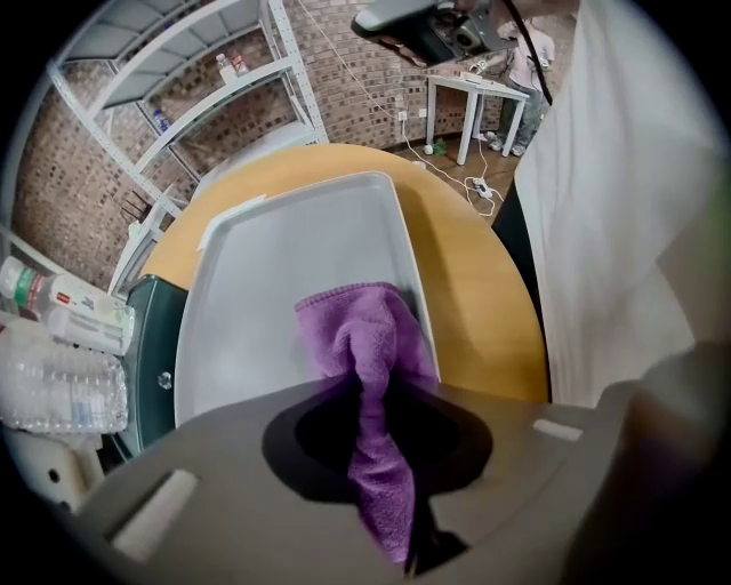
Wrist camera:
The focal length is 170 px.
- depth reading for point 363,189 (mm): 180
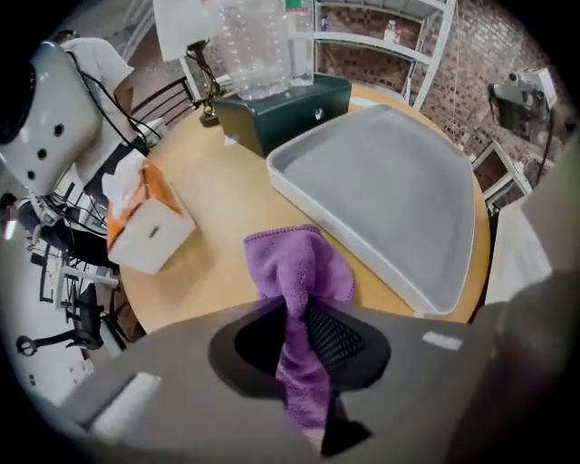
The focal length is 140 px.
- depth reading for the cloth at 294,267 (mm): 100
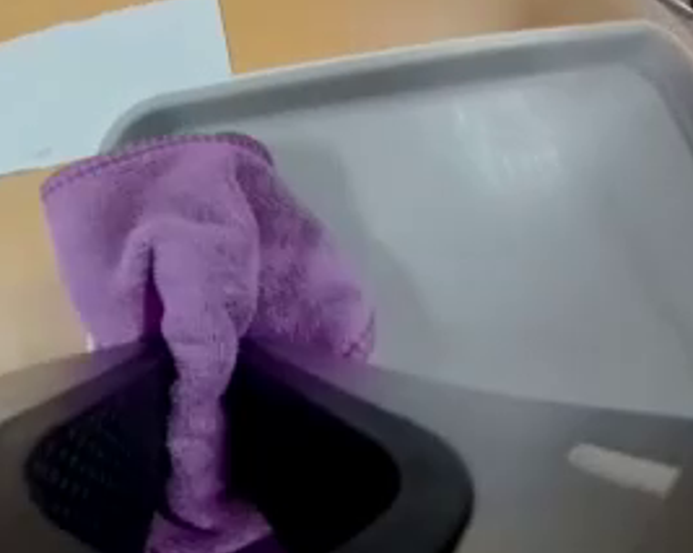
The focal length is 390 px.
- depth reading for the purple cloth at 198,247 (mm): 92
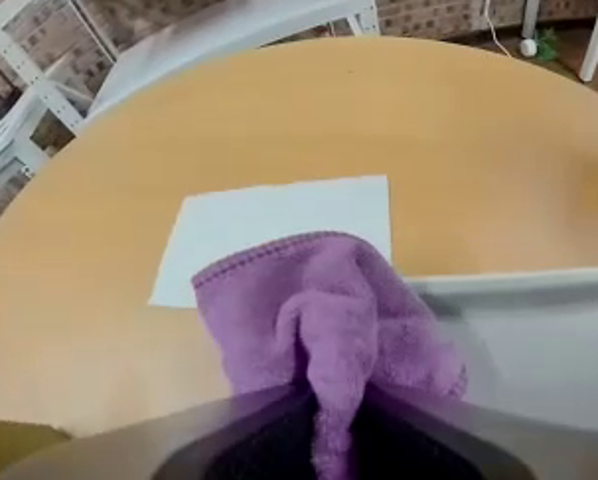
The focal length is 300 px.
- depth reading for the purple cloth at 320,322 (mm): 96
